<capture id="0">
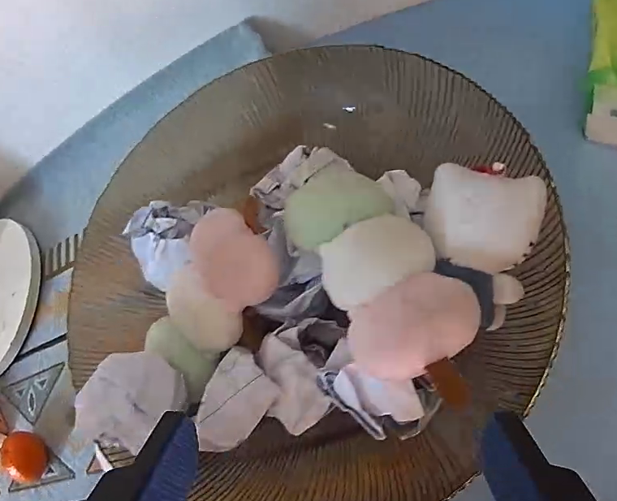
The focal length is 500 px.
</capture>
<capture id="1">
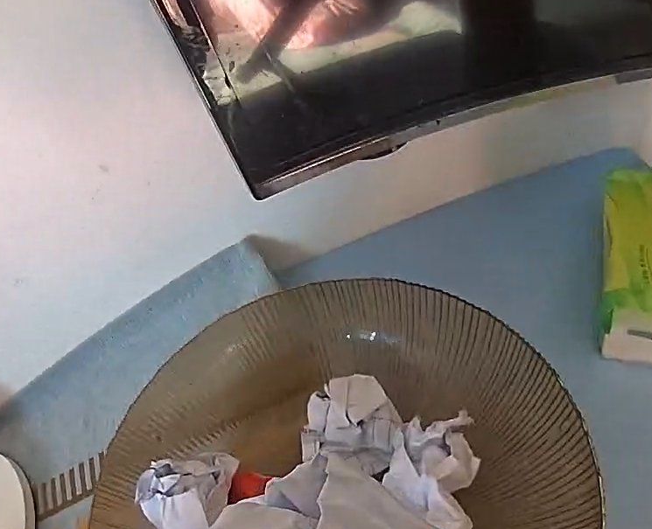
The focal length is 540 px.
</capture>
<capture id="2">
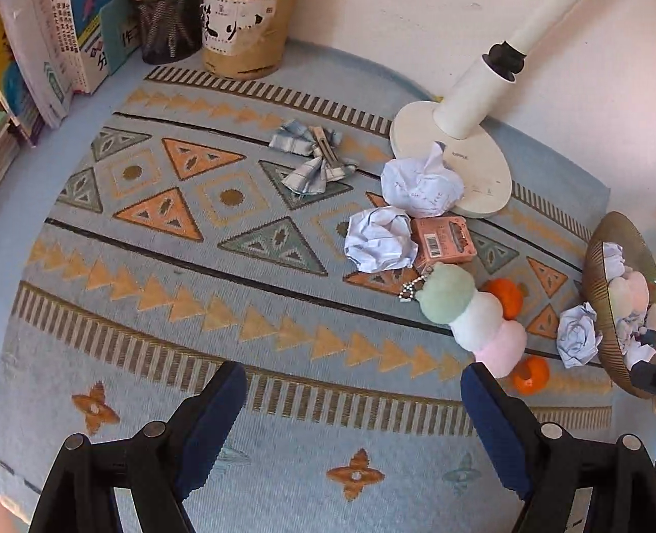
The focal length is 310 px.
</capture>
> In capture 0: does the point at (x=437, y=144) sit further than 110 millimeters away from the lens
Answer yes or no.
yes
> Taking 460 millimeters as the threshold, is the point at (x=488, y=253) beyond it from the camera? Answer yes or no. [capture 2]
no
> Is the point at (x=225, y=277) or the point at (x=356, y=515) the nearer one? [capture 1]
the point at (x=356, y=515)
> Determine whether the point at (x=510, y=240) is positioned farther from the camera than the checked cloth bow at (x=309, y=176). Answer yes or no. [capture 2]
yes
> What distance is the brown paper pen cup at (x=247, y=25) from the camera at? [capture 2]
222 millimeters
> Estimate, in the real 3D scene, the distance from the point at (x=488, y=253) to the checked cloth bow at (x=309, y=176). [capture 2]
191 millimeters
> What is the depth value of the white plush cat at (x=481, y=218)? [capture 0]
207 millimeters
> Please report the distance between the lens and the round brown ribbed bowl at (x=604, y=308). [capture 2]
232 millimeters
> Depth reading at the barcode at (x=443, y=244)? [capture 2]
251 millimeters
